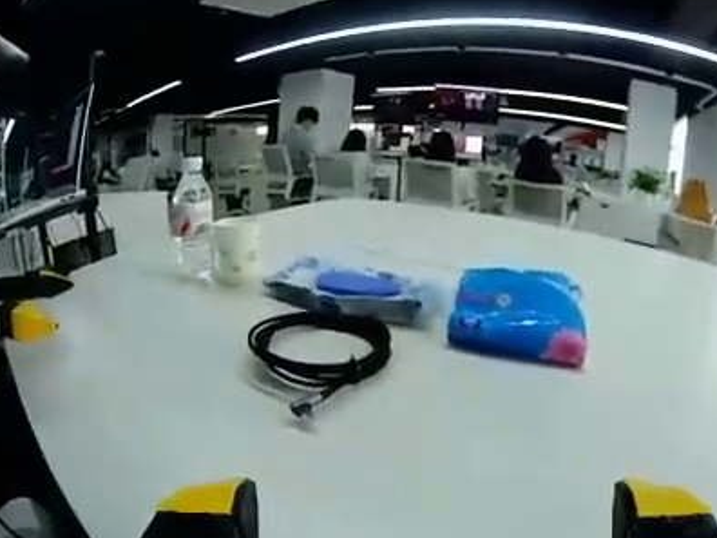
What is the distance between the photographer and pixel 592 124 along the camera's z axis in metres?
4.77

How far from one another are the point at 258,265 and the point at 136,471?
1.229ft

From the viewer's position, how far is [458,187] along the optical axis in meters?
2.81

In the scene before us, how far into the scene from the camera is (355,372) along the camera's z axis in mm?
295

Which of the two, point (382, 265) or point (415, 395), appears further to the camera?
point (382, 265)

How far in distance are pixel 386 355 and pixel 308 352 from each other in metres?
0.08

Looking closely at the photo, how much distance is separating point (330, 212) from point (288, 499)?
0.96 meters

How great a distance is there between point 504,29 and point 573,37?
0.90 m

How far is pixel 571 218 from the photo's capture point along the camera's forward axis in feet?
8.87

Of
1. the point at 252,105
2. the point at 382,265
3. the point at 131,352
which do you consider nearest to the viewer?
the point at 131,352

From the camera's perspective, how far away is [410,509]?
18.1 cm

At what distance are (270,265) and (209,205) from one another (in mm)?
143

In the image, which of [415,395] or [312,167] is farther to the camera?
[312,167]

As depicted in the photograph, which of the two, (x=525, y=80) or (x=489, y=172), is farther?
(x=525, y=80)

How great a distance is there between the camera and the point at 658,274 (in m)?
0.63

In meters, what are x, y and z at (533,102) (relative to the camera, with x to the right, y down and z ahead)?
(2.512, -2.633, 5.050)

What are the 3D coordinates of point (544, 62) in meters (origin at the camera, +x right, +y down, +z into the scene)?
(2.630, -3.286, 4.797)

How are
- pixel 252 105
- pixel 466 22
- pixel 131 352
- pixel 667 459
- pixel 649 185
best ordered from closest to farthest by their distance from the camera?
1. pixel 667 459
2. pixel 131 352
3. pixel 649 185
4. pixel 466 22
5. pixel 252 105

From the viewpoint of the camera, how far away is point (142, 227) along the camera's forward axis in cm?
201.6

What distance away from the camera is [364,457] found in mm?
224

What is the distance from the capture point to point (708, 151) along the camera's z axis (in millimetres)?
3423

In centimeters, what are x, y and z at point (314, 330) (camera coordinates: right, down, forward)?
(-4.7, 6.3, 39.9)

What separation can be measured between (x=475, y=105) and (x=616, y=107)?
3087 mm
